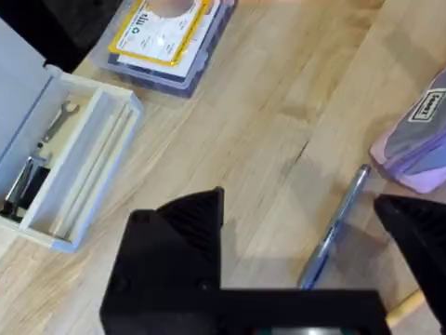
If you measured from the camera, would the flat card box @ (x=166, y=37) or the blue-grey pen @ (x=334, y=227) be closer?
The blue-grey pen

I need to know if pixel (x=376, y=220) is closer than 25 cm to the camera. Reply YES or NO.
NO

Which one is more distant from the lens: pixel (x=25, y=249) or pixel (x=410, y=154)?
Pixel (x=25, y=249)

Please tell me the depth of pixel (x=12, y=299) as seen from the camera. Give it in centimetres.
Roughly 35.5 cm

